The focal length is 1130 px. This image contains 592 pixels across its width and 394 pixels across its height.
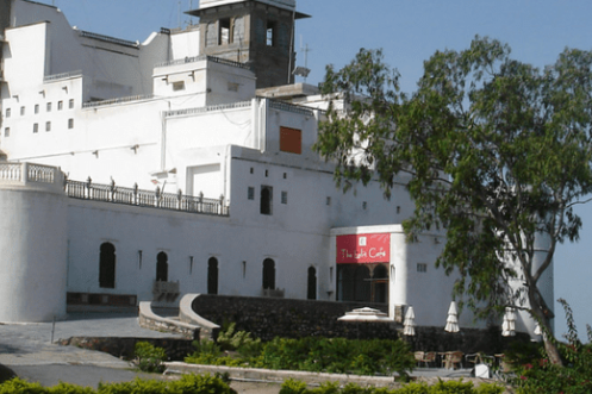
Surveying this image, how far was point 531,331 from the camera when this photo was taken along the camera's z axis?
51.5 meters

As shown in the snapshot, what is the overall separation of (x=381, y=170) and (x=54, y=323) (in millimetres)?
10629

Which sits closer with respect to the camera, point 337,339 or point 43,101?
point 337,339

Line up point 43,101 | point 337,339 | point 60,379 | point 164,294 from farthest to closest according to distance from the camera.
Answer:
point 43,101
point 164,294
point 337,339
point 60,379

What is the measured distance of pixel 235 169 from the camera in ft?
151

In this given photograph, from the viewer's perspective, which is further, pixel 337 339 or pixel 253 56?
pixel 253 56

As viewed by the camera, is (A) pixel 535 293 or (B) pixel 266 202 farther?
(B) pixel 266 202

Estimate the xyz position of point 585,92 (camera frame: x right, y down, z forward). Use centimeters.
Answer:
(847, -306, 3351)

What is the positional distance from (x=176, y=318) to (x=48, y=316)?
13.4 feet

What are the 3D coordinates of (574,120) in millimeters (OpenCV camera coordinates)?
(7974, -2172, 32697)

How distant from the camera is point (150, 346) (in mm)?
29275

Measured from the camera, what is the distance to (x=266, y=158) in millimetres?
47569

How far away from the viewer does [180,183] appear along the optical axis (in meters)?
48.1

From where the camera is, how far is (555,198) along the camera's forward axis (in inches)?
1295

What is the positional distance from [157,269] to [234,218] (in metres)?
4.69

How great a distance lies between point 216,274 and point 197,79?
12.4 meters

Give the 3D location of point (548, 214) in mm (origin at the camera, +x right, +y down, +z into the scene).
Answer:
(7883, 565, 35494)

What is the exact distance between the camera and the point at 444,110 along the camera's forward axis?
33023 millimetres

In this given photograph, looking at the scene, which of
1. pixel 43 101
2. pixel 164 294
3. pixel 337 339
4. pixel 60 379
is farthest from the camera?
pixel 43 101

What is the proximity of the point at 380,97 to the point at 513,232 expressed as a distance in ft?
19.5

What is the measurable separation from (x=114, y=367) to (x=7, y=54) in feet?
113

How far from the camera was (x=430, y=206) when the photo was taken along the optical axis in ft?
117

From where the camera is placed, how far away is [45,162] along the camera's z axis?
179 feet
